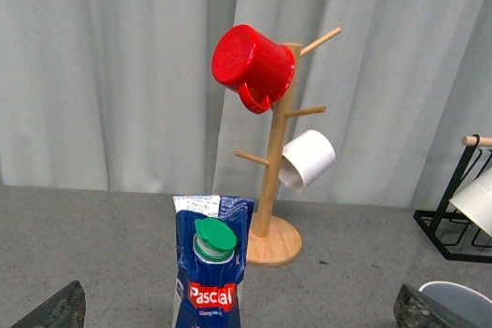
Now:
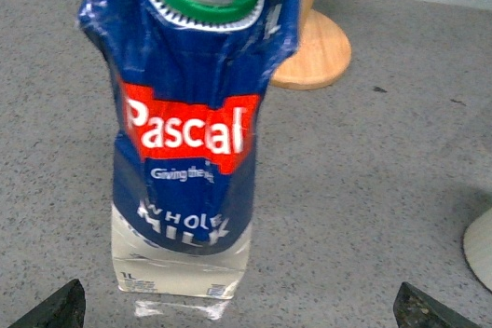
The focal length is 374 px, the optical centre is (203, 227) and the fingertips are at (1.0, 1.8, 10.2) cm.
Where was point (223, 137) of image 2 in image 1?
[224, 298]
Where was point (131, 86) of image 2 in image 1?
[193, 283]
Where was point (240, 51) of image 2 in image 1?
[228, 268]
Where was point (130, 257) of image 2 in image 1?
out of view
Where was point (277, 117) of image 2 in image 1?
[257, 285]
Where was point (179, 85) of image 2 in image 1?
[208, 281]
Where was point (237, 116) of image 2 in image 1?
[228, 290]
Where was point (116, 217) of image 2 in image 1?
out of view
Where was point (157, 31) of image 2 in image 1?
[200, 265]
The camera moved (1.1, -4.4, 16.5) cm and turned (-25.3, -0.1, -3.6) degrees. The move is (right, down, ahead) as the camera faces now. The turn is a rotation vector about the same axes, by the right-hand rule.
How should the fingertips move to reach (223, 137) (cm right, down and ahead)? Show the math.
Match in image 1: (224, 298)
Lens distortion: small
Corrected for the turn = (224, 298) rotated by (25.3, 0.1, 3.6) degrees = (226, 131)
Disparity in y = 131 - 137 = -6 px, too small to triangulate
Depth: about 9.7 cm
Right of the camera = (x - centre x) * depth / focal length = (223 - 203) * 9.7 / 374 = 0.5 cm
Down from the camera = (y - centre y) * depth / focal length = (137 - 227) * 9.7 / 374 = -2.3 cm
From the fingertips = (right, down, depth) - fingertips = (0.5, -2.3, 9.7) - (1.0, 1.8, 10.2) = (-0.5, -4.1, -0.5) cm
Between the fingers? no
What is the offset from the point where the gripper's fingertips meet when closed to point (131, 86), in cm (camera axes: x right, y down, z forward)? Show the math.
Match in image 1: (193, 283)
Lens distortion: small
Corrected for the turn = (193, 283) rotated by (25.3, 0.1, 3.6) degrees = (195, 114)
Disparity in x = 195 - 131 = 64 px
Pixels from centre = 195 - 203 = -8 px
Depth = (focal length * move right - pixels from centre * move ahead) / disparity = (374 * 1.1 - (-8) * 16.5) / 64 = (411.4 - (-132)) / 64 = 543.4 / 64 = 8.5 cm
Right of the camera = (x - centre x) * depth / focal length = (131 - 203) * 8.5 / 374 = -1.6 cm
Down from the camera = (y - centre y) * depth / focal length = (86 - 227) * 8.5 / 374 = -3.2 cm
From the fingertips = (right, down, depth) - fingertips = (-1.6, -3.2, 8.5) - (1.0, 1.8, 10.2) = (-2.6, -5.0, -1.7) cm
Between the fingers? no
